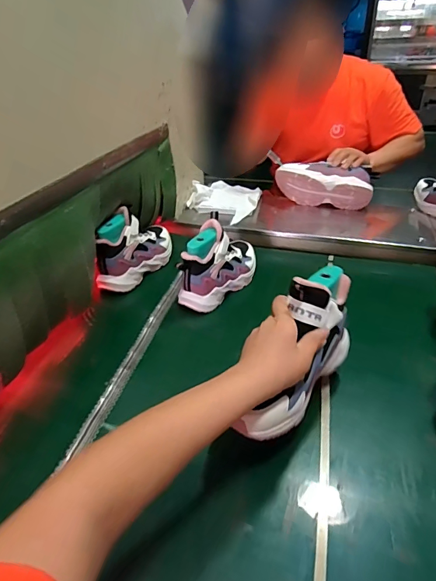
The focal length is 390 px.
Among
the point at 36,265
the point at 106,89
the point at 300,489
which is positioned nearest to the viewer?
the point at 300,489

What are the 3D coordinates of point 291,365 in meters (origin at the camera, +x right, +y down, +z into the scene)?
(0.080, 0.081, 0.421)

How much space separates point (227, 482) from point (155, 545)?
10.4 centimetres

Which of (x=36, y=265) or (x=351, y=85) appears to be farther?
(x=351, y=85)

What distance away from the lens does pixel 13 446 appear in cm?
50.9

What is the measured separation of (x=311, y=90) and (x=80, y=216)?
2.740 ft

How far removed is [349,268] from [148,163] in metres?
0.57

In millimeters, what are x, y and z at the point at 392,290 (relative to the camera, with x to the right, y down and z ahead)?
(429, 0, 954)

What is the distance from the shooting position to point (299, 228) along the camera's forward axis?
3.575 feet

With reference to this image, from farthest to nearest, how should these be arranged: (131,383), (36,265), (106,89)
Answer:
(106,89) → (131,383) → (36,265)

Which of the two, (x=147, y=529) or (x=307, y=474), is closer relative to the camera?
(x=147, y=529)

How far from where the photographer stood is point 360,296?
100.8 centimetres

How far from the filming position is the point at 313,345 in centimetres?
45.1

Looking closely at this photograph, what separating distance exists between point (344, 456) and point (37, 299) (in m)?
0.46

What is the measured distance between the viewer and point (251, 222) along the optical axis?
1034 millimetres

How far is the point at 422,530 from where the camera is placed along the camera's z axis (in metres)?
0.42

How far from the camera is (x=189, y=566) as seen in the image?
0.39 m

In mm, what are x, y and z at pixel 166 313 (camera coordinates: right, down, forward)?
(-98, 43, 732)

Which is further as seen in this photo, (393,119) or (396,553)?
(393,119)

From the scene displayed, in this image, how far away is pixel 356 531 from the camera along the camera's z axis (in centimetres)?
41.9

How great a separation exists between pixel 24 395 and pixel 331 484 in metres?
0.45

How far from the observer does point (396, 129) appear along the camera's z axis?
1.12 meters

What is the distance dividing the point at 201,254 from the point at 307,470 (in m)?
0.39
